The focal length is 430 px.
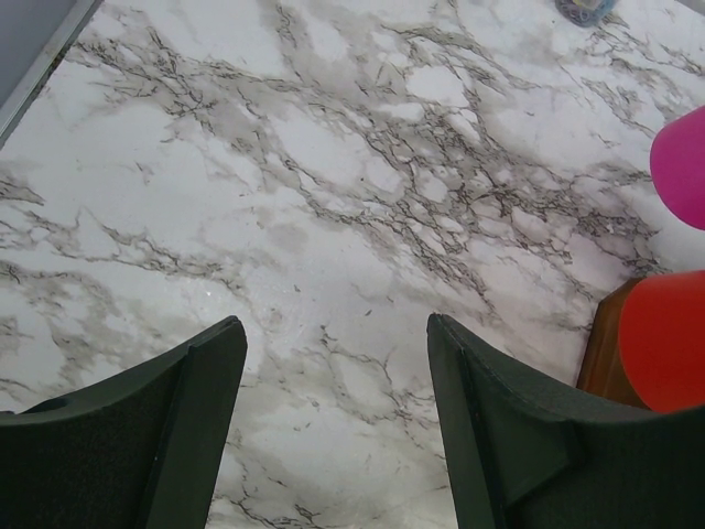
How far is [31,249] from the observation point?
278 millimetres

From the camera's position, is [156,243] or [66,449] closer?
[66,449]

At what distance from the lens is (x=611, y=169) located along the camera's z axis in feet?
1.325

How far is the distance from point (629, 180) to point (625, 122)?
0.061 meters

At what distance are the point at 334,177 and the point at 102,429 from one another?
11.36 inches

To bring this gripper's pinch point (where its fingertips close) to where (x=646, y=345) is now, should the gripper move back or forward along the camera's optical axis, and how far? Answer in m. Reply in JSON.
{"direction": "forward", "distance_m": 0.070}

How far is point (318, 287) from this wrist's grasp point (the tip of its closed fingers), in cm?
16.8

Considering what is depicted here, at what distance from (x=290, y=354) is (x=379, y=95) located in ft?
0.734

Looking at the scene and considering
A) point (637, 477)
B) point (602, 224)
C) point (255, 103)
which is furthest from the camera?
point (602, 224)

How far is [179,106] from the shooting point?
0.320 m

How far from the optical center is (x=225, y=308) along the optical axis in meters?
0.298

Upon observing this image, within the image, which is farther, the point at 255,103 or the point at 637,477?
the point at 255,103

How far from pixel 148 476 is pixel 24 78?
343 mm

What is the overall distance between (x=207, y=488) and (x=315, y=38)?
35.3 cm

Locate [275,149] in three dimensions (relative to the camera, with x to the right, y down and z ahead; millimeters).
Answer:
(-62, -93, 330)

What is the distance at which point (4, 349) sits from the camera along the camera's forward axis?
0.863 ft

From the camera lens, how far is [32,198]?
0.284 metres

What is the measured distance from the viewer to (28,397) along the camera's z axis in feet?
0.855

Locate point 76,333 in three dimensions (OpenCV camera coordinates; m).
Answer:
(-0.179, 0.040, 0.274)

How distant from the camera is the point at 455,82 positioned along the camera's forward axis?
38.2cm

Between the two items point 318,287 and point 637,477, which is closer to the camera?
point 637,477

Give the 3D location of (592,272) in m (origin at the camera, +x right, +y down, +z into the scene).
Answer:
(0.205, 0.002, 0.374)

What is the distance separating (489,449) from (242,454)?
0.237 metres

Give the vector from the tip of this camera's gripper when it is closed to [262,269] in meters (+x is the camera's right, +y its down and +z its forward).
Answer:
(-0.060, -0.019, 0.160)

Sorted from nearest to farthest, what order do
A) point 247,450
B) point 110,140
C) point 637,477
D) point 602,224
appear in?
1. point 637,477
2. point 247,450
3. point 110,140
4. point 602,224

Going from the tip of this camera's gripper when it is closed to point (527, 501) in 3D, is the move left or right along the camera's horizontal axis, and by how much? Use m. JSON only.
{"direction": "right", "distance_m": 0.035}

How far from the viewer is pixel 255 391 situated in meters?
0.291
